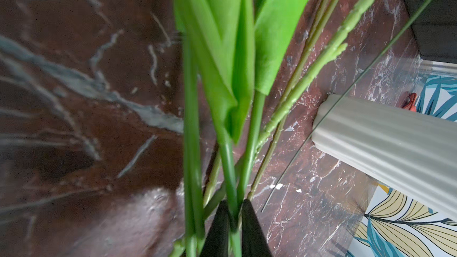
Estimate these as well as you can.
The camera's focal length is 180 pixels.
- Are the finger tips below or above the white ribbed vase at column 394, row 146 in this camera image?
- Below.
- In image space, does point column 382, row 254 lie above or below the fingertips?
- Below.
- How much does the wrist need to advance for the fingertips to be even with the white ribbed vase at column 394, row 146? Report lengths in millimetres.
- 37 millimetres.
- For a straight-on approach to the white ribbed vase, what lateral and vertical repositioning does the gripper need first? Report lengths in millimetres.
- 111 millimetres right; 9 millimetres up.
